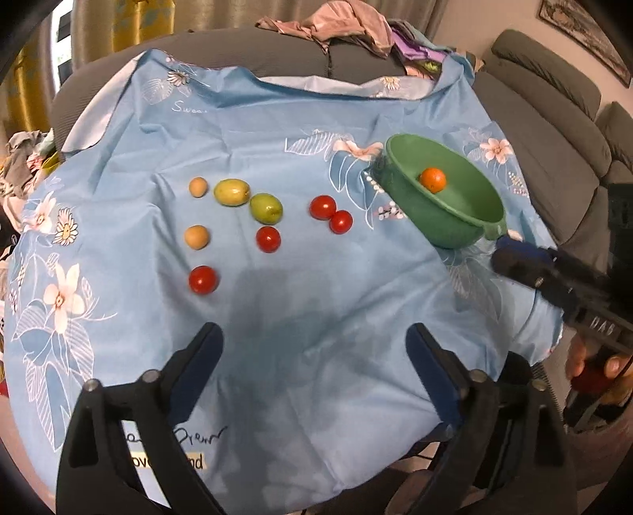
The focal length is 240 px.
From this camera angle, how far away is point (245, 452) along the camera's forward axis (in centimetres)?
12.9

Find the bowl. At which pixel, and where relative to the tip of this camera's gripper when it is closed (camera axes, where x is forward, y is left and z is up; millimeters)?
(470, 206), offset (226, -268, 127)

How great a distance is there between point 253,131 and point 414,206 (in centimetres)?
30.9

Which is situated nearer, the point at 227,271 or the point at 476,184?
the point at 227,271

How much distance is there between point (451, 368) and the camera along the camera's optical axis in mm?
72

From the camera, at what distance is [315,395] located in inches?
6.65

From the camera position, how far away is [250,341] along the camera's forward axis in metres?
0.20

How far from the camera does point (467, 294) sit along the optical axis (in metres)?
0.26

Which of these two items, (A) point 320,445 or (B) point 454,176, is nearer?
(A) point 320,445

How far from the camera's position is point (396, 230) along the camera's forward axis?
0.918ft

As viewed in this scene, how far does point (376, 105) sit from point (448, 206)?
49.6 centimetres

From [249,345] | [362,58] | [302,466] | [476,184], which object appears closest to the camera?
[302,466]

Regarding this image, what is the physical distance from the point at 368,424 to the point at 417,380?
6.5 cm

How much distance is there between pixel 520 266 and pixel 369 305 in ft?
0.46

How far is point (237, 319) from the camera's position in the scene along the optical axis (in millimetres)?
206

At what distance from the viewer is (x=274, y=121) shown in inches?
16.87

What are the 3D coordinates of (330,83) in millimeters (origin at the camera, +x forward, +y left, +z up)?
(512, -33, 457)

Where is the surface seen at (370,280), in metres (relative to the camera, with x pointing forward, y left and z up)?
(0.255, -0.056, -0.023)
